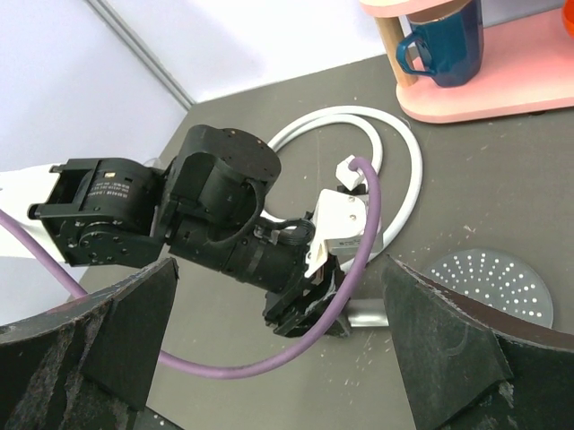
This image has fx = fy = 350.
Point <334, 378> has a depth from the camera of 14.9 inches.
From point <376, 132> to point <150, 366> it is 19.6 inches.
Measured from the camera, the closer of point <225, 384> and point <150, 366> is point <150, 366>.
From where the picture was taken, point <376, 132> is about 21.4 inches away.
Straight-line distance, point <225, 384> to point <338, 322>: 7.7 inches.
